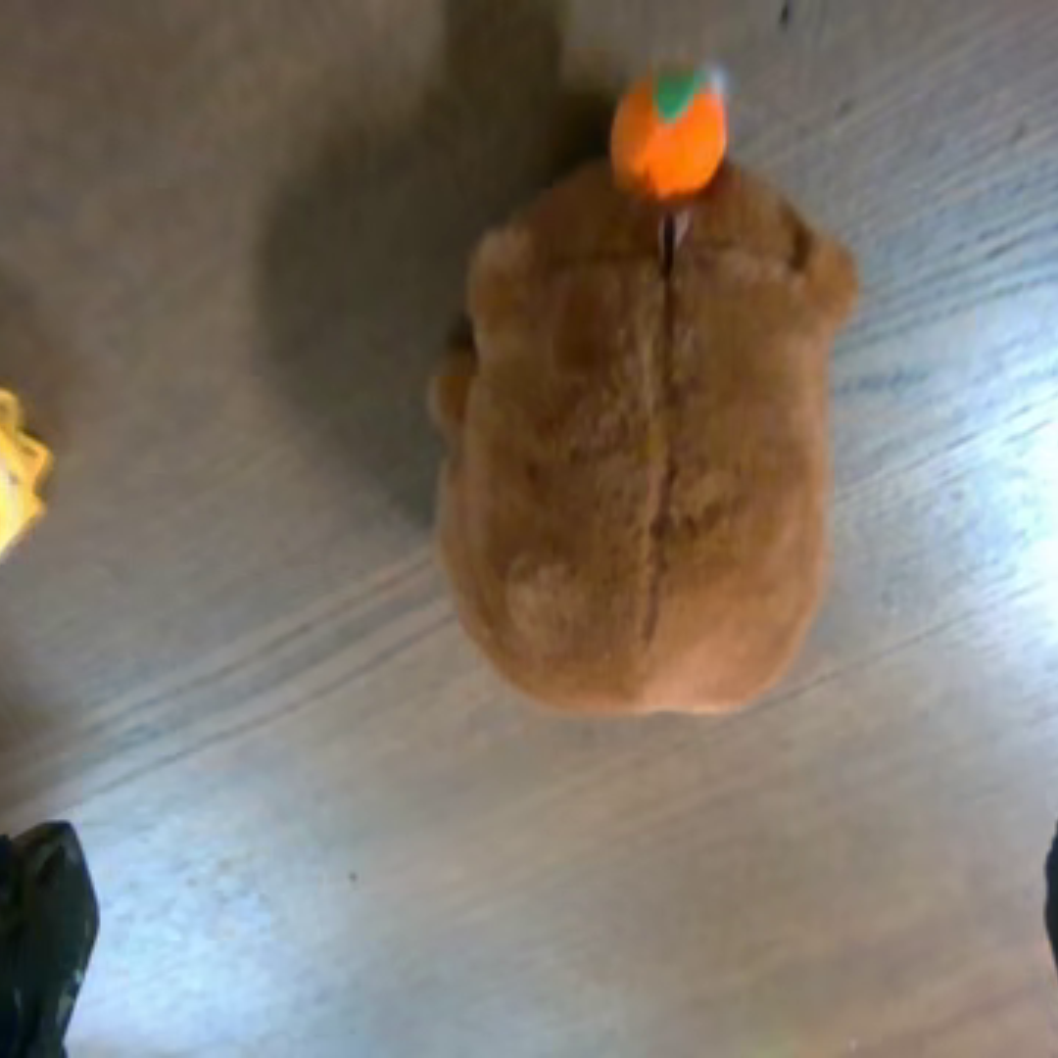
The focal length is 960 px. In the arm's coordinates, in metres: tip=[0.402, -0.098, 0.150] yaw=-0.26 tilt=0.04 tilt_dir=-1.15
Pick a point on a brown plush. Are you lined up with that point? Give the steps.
Brown plush: pixel (627, 401)
Going straight down, the gripper lands at: (535, 525)
Offset right in the picture ~ 0.015 m
Offset up in the picture ~ 0.022 m
Picture right, in the arm's axes = (cos(yaw), sin(yaw)) = (cos(-0.26), sin(-0.26)) = (0.966, -0.257)
Picture up, in the arm's axes = (-sin(yaw), cos(yaw)) = (0.257, 0.966)
Move = offset right * picture right + offset up * picture up = 0.015 * (0.966, -0.257) + 0.022 * (0.257, 0.966) = (0.020, 0.017) m
Target = tip + move = (0.402, -0.098) + (0.020, 0.017) = (0.422, -0.081) m
Length of the move = sqrt(0.020**2 + 0.017**2) = 0.026 m
Lined up (within 0.02 m)? 0.026 >= 0.02, so no
